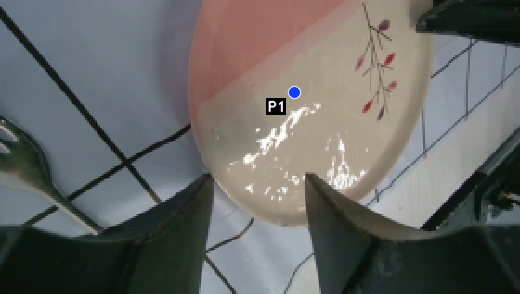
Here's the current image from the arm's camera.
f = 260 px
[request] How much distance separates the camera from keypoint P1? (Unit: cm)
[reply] About 16.7 cm
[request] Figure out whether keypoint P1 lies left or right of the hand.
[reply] Right
